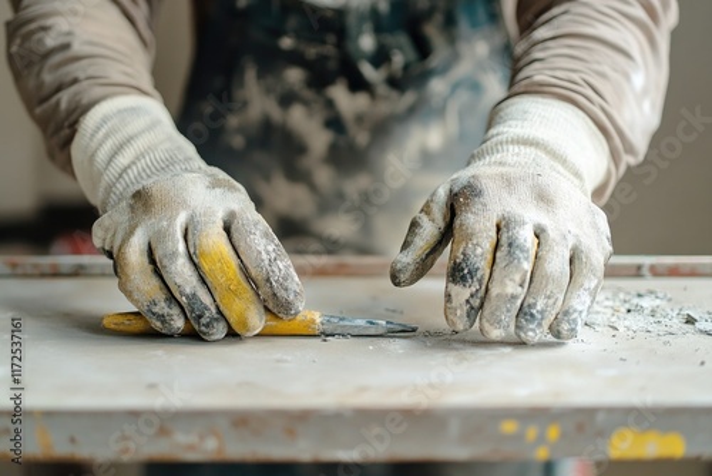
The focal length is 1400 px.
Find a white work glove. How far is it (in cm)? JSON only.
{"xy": [519, 227], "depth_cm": 106.9}
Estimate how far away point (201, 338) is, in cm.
109.8
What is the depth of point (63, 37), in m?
1.365
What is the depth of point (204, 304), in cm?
107.3
